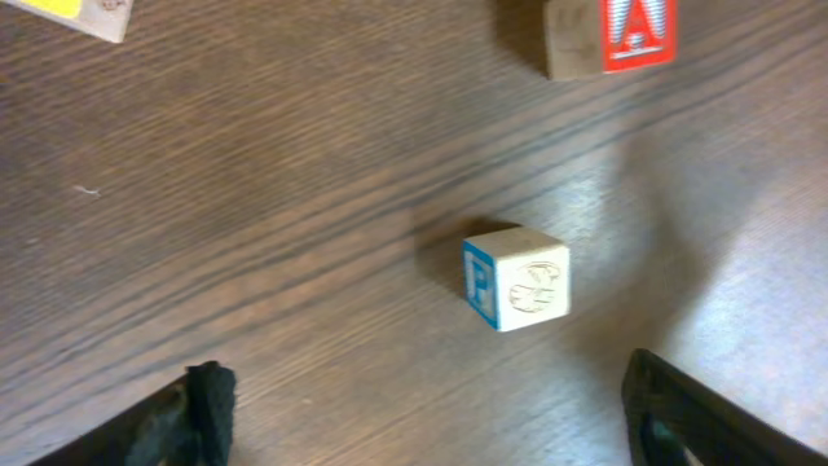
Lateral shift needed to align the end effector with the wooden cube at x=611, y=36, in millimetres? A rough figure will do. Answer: right by 67
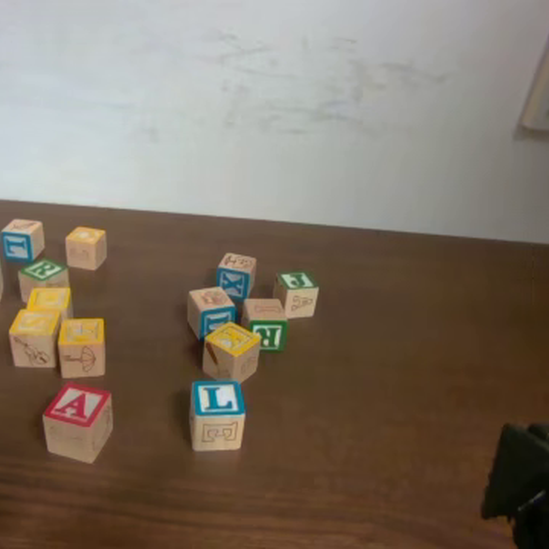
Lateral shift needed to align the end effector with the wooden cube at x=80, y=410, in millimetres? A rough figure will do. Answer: left by 77
